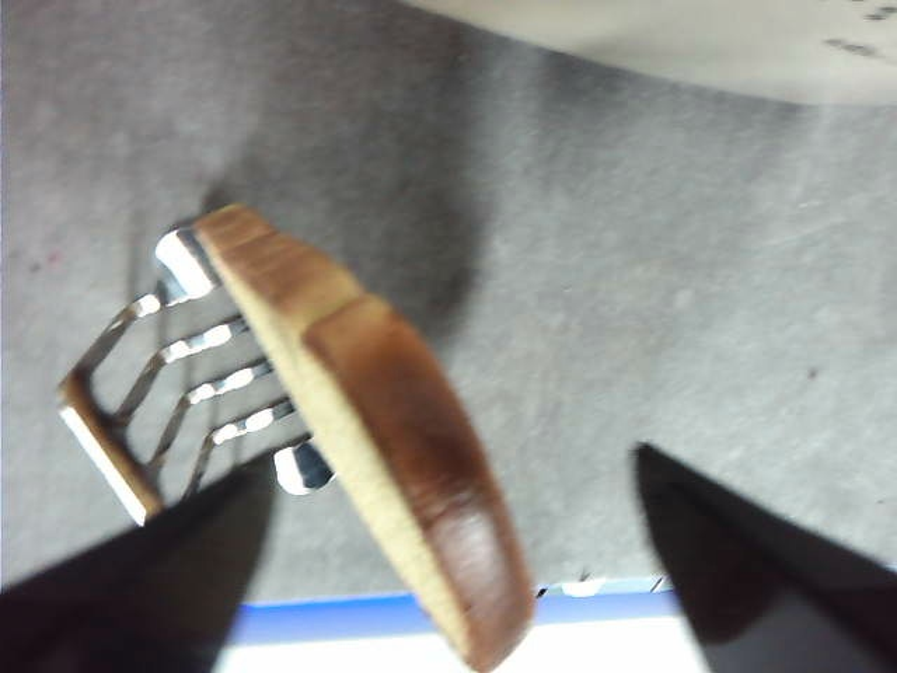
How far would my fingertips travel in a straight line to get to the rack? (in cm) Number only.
15.3
